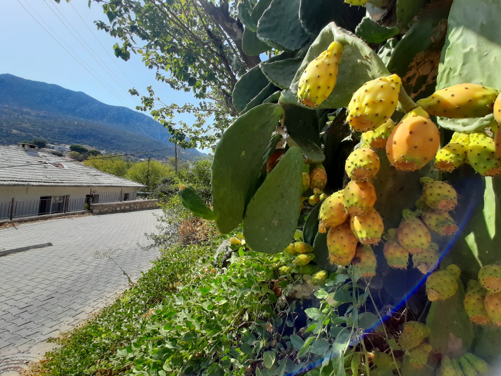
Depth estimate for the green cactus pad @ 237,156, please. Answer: 27 inches.
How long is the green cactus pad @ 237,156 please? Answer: 11 inches.
